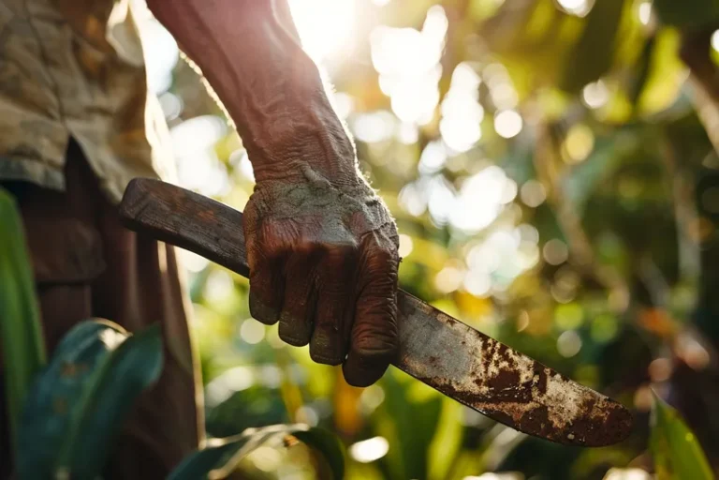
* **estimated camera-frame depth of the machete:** 89.2 cm
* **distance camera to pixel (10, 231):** 111.1 cm
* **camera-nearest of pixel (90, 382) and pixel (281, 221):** pixel (281, 221)
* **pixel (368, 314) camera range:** 86.4 cm
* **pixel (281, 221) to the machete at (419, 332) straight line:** 14.5 cm
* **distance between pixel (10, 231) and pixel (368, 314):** 44.3 cm
